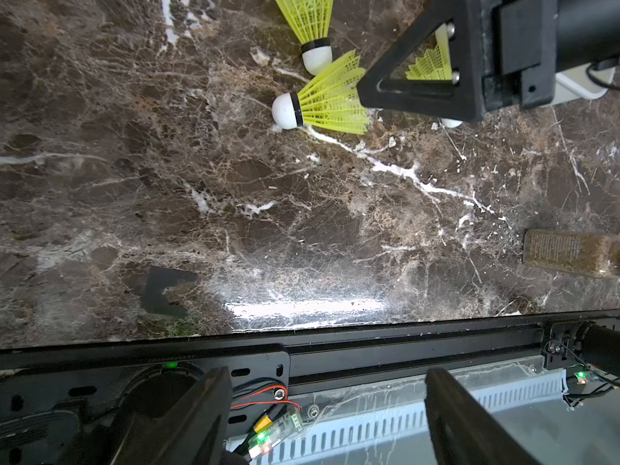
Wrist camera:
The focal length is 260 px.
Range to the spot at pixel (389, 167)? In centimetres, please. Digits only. 28.1
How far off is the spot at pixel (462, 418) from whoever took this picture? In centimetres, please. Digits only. 6.8
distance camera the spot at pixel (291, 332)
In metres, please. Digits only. 0.260
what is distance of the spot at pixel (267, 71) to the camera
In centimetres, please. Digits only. 23.5
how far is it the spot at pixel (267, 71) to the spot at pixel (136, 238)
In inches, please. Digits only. 6.8
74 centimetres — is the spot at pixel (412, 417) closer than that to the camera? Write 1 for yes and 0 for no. 1
